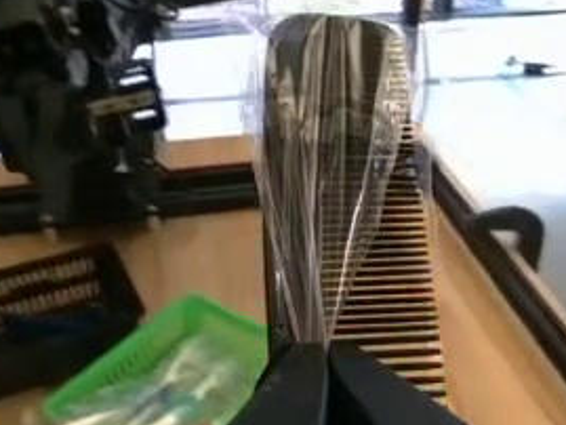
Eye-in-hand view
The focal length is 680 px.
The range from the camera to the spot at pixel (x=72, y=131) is 51.4 cm.
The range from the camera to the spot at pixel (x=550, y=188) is 274.9 cm.
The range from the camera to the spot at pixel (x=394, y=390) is 8.4 cm.
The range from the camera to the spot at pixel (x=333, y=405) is 8.6 cm.
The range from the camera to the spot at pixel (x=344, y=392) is 8.5 cm.
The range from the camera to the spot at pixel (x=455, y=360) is 57.2 cm.
